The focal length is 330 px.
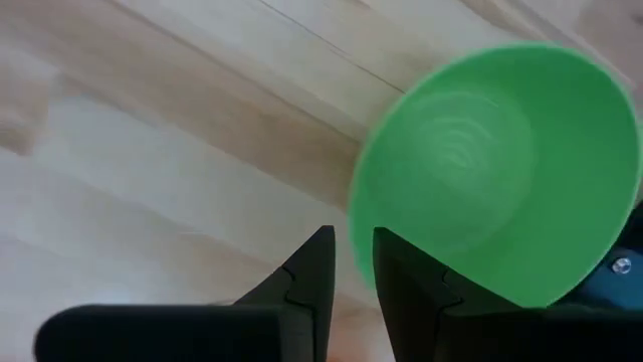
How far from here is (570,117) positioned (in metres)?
0.147

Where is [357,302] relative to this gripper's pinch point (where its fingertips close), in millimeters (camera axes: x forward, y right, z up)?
(88, 9, -53)

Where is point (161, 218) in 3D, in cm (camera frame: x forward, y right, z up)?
(16.9, -8.6, -1.9)

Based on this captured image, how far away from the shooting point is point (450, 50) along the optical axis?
0.512 feet

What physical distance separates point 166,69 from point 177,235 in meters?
0.084

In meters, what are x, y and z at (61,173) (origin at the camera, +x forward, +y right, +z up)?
(0.158, -0.129, 0.005)

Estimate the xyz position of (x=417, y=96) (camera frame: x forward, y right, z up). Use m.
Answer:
(0.155, 0.044, 0.042)

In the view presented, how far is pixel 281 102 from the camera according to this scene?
157 millimetres

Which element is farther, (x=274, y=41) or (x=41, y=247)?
(x=41, y=247)

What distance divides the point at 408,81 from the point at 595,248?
0.380 feet

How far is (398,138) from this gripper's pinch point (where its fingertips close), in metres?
0.071

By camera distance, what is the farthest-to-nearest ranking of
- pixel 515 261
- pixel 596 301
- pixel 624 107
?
pixel 596 301 → pixel 515 261 → pixel 624 107

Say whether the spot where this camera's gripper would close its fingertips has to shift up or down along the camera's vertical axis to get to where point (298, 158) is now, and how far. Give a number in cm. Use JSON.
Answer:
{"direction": "up", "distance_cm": 3.1}

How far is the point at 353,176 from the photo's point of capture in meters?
0.172

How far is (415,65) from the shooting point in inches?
6.18

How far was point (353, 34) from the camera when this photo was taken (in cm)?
15.0

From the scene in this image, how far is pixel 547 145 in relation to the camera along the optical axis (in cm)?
16.1

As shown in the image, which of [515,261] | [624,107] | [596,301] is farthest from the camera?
[596,301]

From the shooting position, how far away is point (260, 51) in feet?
0.489

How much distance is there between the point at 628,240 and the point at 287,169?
0.196m

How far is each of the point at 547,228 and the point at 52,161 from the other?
247mm

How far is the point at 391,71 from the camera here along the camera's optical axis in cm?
15.7

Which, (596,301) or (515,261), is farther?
(596,301)

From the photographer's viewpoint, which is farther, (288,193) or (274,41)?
(288,193)

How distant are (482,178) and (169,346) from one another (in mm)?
169

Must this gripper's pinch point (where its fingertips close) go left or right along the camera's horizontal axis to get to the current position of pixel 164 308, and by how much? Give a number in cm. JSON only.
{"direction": "left", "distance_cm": 2.8}

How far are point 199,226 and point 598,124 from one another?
0.195 m
